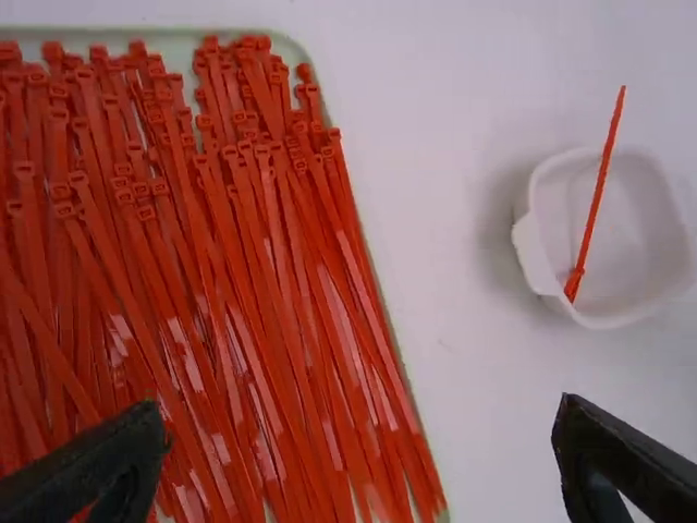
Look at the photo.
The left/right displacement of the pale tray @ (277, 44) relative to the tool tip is 0.06 metres left.
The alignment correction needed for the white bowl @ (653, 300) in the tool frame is 0.25 metres right and 0.11 metres down.
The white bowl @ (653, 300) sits 0.37 metres from the gripper's fingertips.
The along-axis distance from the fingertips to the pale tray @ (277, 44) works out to 0.27 metres.
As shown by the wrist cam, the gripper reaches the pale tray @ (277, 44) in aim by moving up.
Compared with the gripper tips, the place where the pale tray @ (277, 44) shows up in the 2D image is higher.
